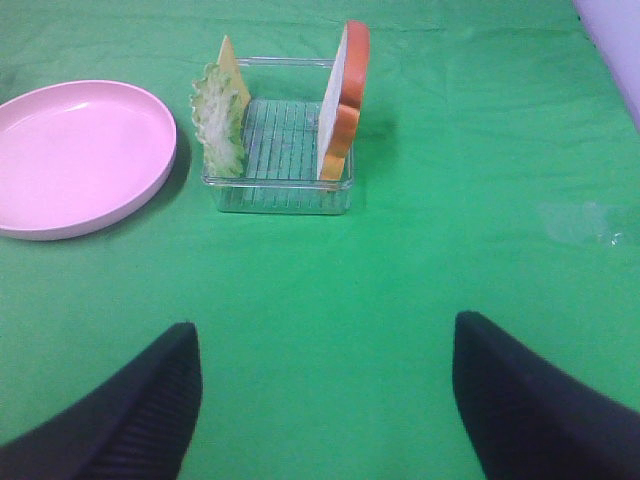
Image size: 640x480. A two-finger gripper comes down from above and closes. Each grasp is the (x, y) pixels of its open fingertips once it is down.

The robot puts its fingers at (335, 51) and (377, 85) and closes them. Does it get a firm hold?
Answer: No

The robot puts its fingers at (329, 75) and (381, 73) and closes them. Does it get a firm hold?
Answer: Yes

